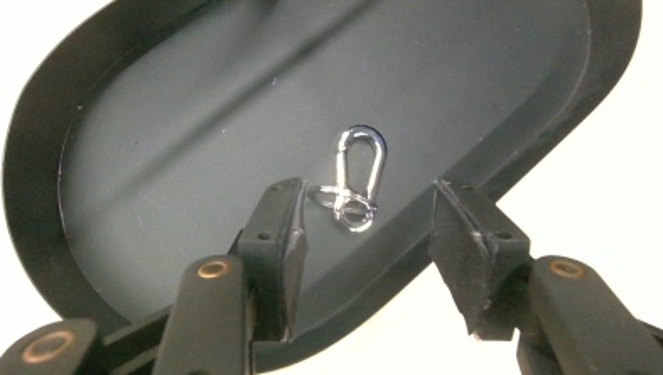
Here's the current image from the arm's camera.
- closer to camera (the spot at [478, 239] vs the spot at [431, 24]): spot at [478, 239]
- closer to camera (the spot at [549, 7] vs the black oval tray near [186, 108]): black oval tray near [186, 108]
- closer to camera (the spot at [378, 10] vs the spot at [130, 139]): spot at [130, 139]
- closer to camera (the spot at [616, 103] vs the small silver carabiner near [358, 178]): small silver carabiner near [358, 178]
